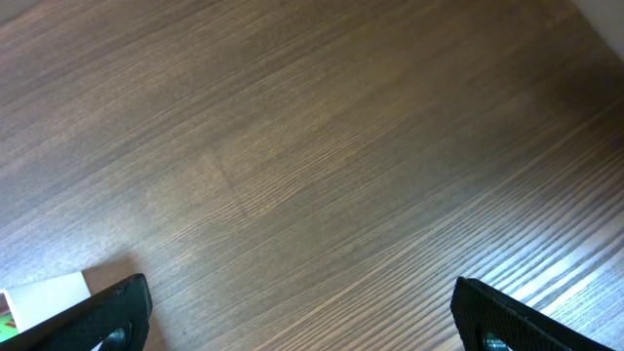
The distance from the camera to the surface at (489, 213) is 36.6 cm.
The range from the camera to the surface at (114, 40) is 39.9 cm.
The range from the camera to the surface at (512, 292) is 35.3 cm.
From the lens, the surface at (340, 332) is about 34.7 cm away.
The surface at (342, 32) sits 40.0 cm from the camera.
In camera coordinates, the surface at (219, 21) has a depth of 40.3 cm.
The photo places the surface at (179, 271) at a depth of 35.6 cm.
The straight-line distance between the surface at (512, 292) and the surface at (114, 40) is 56.7 cm.
